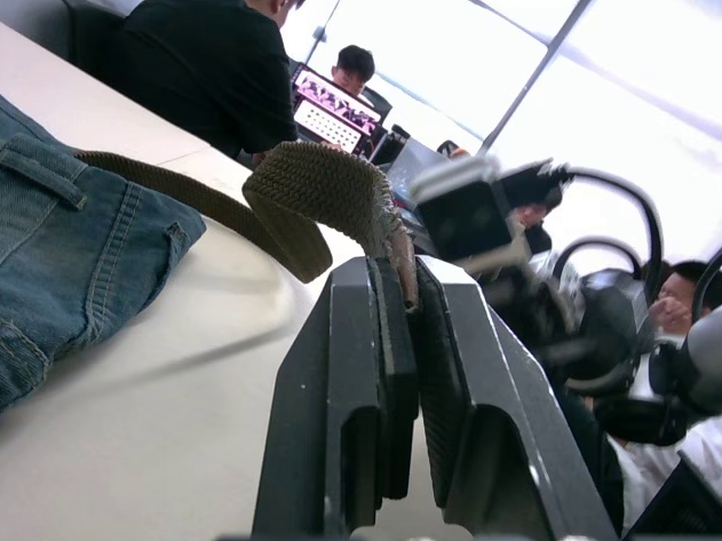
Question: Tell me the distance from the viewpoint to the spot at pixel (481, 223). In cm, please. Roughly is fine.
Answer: Looks like 23 cm.

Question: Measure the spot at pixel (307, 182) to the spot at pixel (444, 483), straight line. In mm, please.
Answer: About 83 mm apart.

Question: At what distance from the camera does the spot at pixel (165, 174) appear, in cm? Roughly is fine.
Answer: It's about 38 cm away.

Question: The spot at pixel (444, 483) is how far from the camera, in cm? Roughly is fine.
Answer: 7 cm from the camera.

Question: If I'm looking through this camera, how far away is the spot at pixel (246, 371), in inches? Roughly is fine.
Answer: That's 11 in.

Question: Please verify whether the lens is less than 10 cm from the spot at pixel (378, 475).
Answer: Yes

